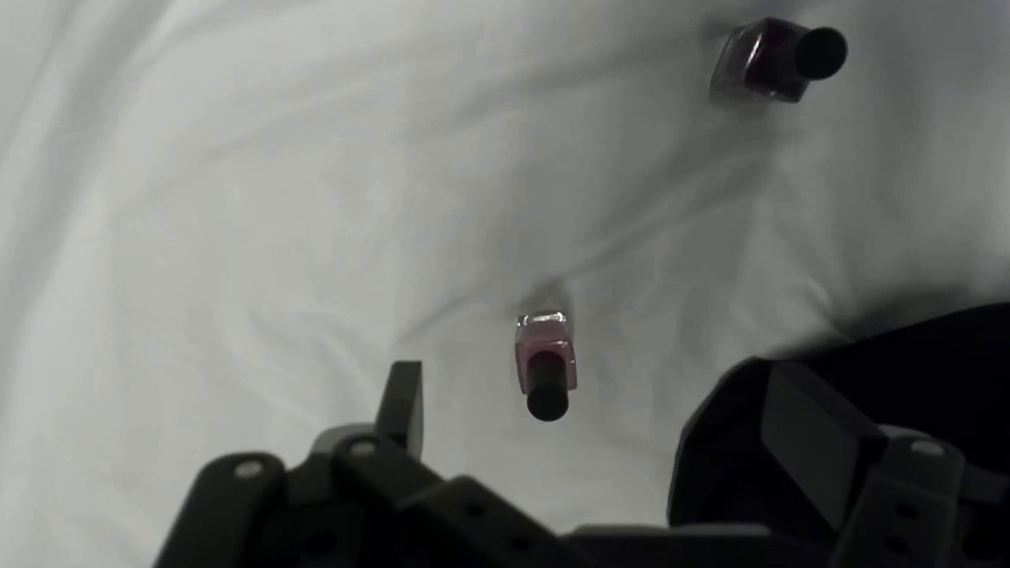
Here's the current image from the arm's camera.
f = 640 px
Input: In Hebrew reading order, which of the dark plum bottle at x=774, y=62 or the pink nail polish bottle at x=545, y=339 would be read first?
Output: The dark plum bottle
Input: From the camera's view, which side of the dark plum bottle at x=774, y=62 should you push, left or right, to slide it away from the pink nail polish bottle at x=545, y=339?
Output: Left
